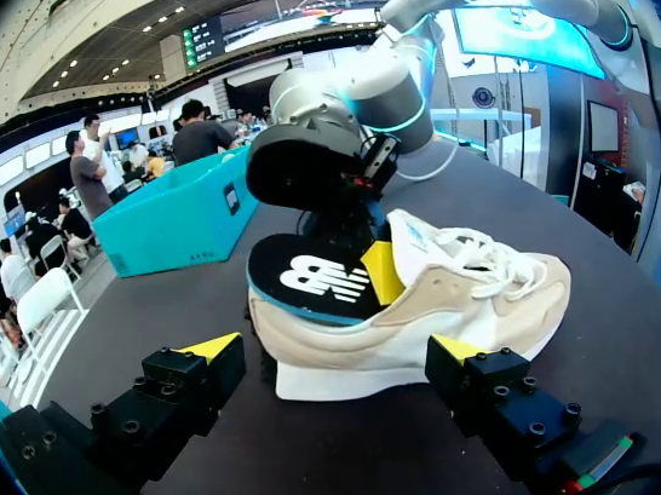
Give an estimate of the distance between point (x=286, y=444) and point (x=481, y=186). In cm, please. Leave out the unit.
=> 55.3
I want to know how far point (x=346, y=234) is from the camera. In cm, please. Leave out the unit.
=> 22.1
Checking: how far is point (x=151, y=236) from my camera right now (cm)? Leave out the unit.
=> 36.9
